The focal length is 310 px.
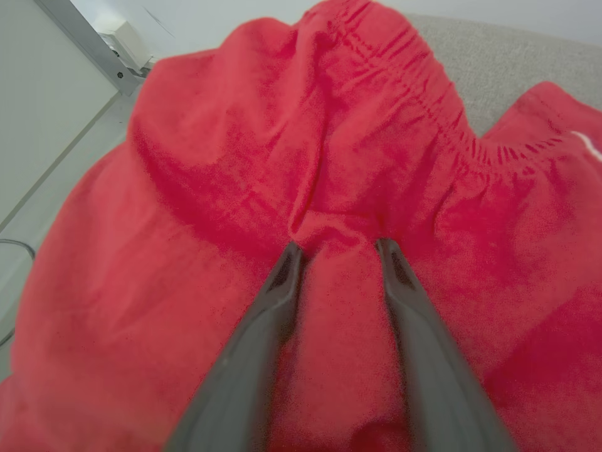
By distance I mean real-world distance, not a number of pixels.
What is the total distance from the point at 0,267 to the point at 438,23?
33.30 inches

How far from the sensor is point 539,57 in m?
0.174

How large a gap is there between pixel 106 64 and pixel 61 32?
0.096 m

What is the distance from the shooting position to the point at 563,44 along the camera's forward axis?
176 millimetres

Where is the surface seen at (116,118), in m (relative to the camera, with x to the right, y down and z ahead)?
(-0.413, -0.240, 0.734)

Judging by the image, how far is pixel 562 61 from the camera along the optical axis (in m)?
0.169

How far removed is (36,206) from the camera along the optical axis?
0.697m

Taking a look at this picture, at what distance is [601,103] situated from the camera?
0.484ft

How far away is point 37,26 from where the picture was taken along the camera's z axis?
55.4cm

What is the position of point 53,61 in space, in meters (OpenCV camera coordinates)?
(-0.453, -0.301, 0.600)

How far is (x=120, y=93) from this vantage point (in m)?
0.761

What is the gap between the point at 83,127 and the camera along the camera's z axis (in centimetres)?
69.8

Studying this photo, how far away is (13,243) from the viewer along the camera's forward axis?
0.661m

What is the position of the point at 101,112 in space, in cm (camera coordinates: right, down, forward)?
(-43.4, -24.7, 71.6)
